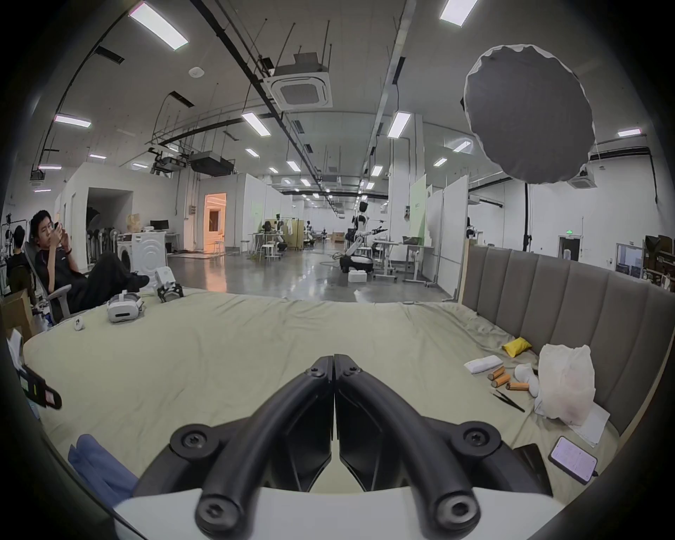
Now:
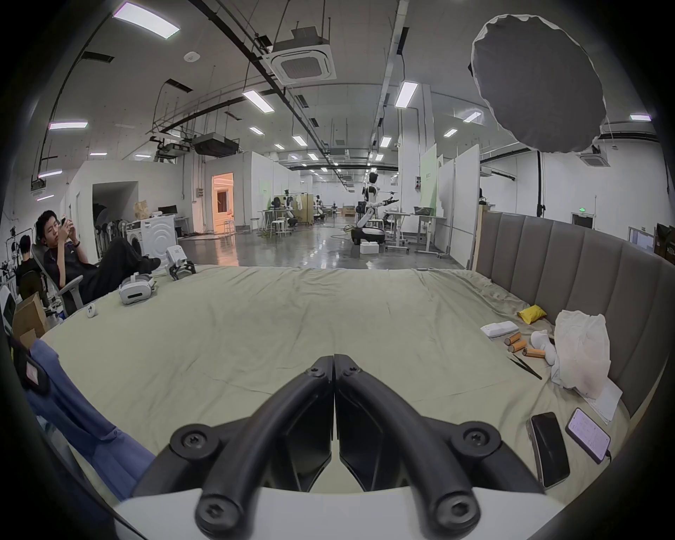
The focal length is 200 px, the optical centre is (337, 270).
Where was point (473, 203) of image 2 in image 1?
[460, 233]
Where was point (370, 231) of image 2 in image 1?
[358, 259]
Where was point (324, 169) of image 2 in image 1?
[316, 195]
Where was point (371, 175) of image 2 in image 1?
[362, 204]
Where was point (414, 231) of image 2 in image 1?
[402, 259]
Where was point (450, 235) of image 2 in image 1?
[438, 264]
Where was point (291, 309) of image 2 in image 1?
[277, 344]
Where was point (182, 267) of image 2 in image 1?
[171, 290]
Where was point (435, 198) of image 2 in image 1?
[424, 228]
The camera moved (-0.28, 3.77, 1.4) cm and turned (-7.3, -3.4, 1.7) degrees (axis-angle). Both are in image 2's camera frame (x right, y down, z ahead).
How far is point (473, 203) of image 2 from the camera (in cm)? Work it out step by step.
In image 1: (460, 233)
Lens distortion: too large to triangulate
Depth ≈ 216.3 cm
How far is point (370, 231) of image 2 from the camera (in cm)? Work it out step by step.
In image 1: (358, 259)
Lens distortion: small
With the camera's turn undone = (358, 259) rotated by (7.3, 3.4, -1.7) degrees = (370, 232)
Parallax in y = 232 - 231 = 1 px, too small to triangulate
Depth ≈ 393.7 cm
